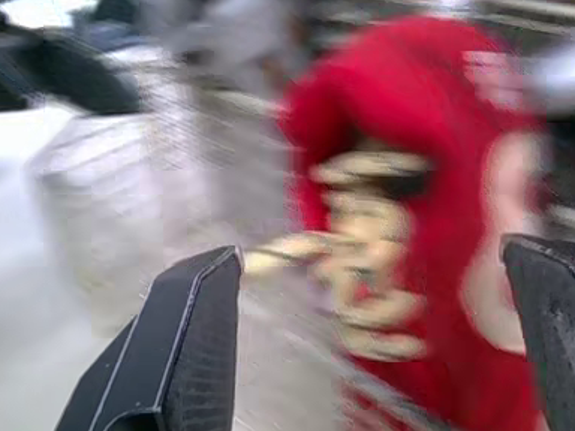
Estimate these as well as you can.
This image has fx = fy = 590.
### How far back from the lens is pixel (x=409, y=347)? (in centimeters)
15.4

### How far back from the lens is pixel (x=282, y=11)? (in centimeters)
25.0

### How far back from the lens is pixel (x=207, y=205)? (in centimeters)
35.9

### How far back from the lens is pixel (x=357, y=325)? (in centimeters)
15.6

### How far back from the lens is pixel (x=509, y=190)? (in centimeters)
13.9

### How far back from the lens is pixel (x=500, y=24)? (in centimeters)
22.5

